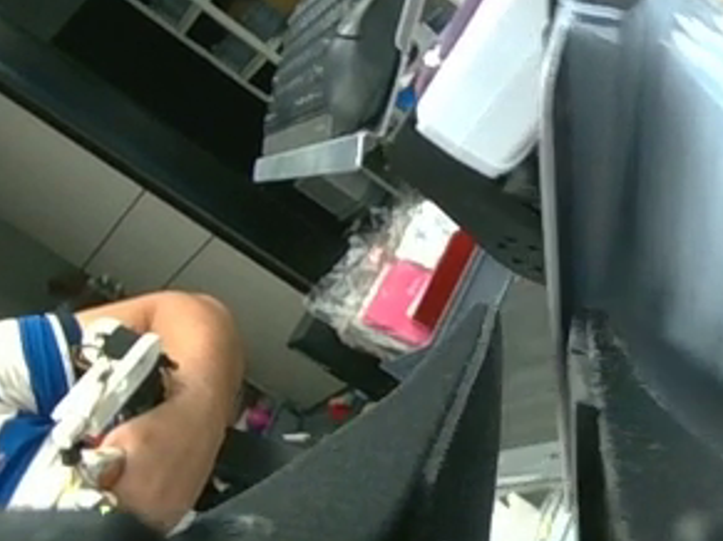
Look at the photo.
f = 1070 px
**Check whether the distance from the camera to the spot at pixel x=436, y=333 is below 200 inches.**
yep

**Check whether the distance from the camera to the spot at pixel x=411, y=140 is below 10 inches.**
nope

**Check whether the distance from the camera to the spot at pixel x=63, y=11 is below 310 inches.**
yep

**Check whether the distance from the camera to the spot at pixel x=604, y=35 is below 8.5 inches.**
yep

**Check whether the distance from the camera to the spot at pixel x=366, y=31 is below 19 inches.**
nope

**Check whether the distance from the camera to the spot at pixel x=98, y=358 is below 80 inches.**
yep

